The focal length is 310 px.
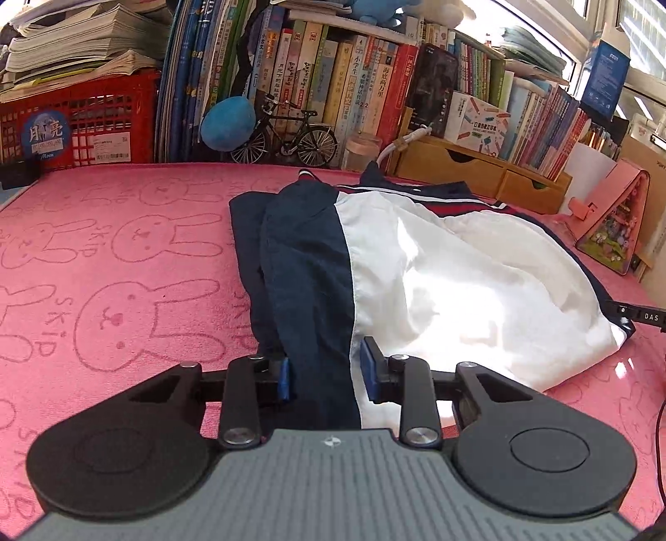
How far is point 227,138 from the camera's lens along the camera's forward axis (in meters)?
0.357

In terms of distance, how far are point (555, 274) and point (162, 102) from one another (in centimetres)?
51.9

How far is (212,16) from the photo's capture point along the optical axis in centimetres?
27.4

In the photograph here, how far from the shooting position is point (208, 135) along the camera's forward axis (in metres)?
0.348

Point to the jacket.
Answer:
[436,266]

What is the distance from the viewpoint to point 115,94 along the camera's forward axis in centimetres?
28.1

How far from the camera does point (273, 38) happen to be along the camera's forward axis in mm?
344

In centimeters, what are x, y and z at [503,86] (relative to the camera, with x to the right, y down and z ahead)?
(35.2, -37.7, 48.6)

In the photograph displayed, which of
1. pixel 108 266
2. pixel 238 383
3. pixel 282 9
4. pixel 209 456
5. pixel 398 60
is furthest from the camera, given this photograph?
pixel 398 60

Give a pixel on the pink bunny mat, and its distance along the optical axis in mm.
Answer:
[108,258], 202 mm

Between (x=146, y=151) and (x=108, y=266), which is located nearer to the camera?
(x=108, y=266)

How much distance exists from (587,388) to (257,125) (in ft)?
1.656

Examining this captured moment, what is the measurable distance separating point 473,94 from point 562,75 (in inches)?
12.43

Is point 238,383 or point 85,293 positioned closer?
point 238,383

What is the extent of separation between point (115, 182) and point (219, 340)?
276 millimetres

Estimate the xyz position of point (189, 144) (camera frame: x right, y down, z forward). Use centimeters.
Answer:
(-19.7, -17.5, 37.3)

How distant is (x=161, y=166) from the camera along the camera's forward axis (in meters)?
0.351

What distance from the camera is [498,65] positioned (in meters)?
0.463

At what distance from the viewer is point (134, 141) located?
329mm
